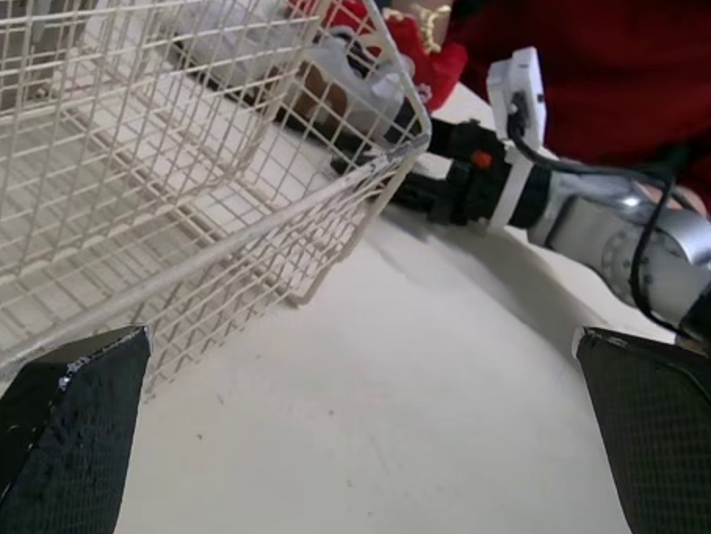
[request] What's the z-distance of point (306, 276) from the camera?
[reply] 31.1 centimeters
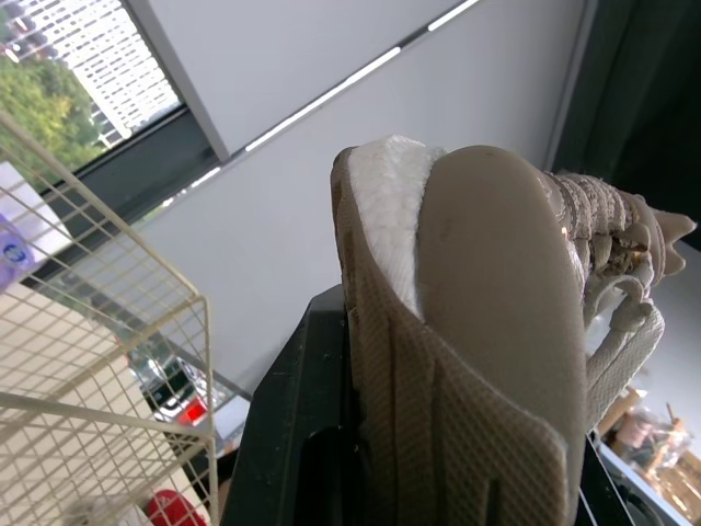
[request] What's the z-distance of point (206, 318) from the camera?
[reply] 29.2 centimeters
